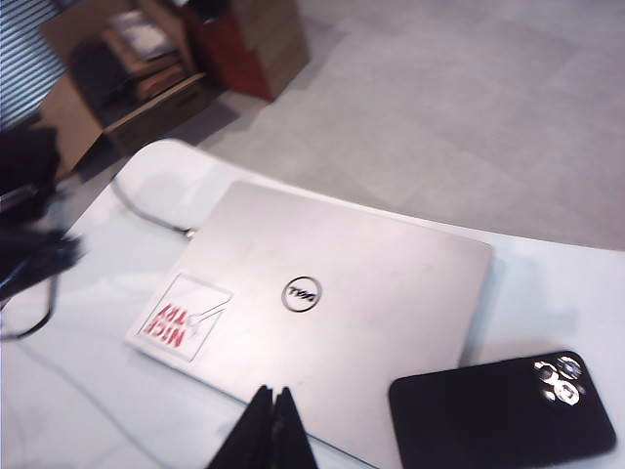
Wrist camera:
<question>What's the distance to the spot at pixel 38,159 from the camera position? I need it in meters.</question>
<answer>1.72 m</answer>
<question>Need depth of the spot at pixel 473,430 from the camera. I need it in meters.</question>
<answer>0.35 m</answer>
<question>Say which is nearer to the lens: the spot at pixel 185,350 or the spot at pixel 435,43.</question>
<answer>The spot at pixel 185,350</answer>
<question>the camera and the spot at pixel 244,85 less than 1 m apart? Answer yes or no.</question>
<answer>No</answer>
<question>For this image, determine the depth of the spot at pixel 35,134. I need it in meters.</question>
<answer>1.77 m</answer>
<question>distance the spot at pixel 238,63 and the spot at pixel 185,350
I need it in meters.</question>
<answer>1.48 m</answer>
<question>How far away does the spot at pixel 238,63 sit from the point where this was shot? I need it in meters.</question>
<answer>1.70 m</answer>
